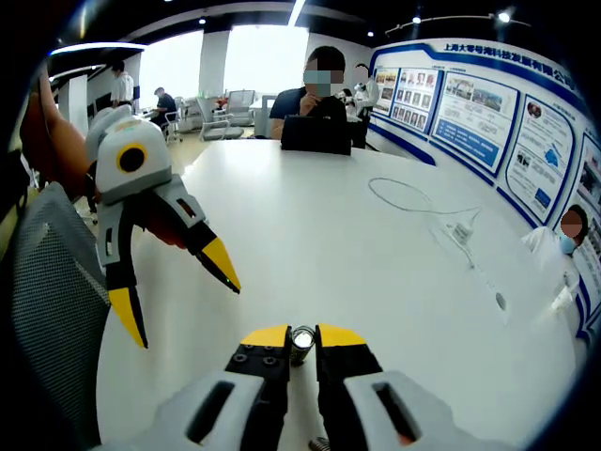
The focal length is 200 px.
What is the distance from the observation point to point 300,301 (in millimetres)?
199

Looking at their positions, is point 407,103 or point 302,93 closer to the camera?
point 302,93

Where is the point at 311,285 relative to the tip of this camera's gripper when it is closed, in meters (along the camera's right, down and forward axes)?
(0.004, -0.003, 0.092)

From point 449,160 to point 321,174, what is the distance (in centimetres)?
239.6

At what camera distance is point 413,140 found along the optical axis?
8.142 feet

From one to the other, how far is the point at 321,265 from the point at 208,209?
0.664ft

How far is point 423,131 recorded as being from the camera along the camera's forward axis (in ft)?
7.316

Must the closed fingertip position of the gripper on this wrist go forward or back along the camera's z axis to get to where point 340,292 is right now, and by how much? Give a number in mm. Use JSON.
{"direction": "forward", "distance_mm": 88}

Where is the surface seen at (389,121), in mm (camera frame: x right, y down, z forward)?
(1583, -2054, 3007)

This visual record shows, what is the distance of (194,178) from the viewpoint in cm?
37.6

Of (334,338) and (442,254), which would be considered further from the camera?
(442,254)

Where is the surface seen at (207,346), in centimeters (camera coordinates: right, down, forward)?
(-8.9, 10.5, 14.4)

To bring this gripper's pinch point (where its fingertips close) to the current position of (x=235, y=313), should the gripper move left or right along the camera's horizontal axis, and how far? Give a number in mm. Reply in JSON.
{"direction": "left", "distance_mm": 72}

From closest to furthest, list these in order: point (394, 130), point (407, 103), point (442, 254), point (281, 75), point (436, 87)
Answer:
1. point (442, 254)
2. point (436, 87)
3. point (407, 103)
4. point (394, 130)
5. point (281, 75)

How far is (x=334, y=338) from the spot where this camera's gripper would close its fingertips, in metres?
0.043

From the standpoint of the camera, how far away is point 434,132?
6.594 ft

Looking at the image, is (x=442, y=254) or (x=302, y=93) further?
(x=302, y=93)

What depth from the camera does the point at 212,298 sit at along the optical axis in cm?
18.5

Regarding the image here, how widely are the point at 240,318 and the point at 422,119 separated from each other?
126.88 inches

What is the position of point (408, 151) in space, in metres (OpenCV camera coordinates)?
(1.669, -1.282, 2.638)

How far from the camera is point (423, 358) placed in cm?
15.1

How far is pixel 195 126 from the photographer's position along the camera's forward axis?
3.534m

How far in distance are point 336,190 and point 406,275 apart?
22.7 cm

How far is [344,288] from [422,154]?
296.6 centimetres

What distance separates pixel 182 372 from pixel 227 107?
3.552 meters

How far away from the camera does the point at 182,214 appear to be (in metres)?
0.146

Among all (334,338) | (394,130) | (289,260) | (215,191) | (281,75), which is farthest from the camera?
(281,75)
